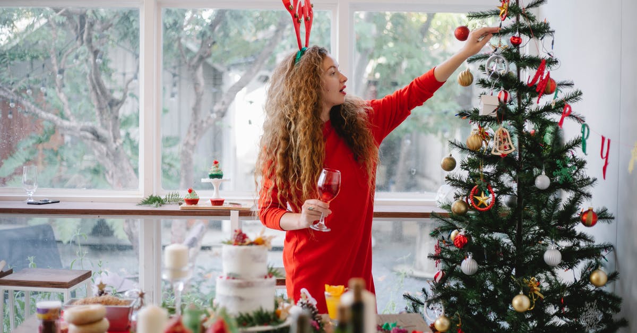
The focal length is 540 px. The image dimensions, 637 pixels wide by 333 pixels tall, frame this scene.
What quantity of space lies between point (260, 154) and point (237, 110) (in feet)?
5.03

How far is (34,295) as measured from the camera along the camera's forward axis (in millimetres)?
3461

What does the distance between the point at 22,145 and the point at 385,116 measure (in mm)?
2573

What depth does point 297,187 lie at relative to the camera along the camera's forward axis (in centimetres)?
196

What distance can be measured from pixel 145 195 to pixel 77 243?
0.56m

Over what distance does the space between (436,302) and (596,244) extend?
808mm

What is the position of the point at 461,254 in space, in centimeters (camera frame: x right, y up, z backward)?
(56, -35, -214)

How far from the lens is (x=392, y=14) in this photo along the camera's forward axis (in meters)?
3.43

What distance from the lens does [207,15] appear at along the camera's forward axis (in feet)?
11.3

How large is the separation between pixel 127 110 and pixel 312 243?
6.85 ft

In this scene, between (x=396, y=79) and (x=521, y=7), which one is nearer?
(x=521, y=7)

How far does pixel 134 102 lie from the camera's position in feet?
11.5

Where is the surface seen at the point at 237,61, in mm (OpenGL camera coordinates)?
(-523, 675, -3488)

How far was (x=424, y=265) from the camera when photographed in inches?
137

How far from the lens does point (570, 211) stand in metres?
2.04

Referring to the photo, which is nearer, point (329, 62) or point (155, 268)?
point (329, 62)

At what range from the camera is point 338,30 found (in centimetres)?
336

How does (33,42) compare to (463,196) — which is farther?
(33,42)

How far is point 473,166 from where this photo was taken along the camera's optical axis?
212 centimetres

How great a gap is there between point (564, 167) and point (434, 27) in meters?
1.65

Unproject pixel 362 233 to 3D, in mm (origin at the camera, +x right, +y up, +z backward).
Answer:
(159, -243, -1972)
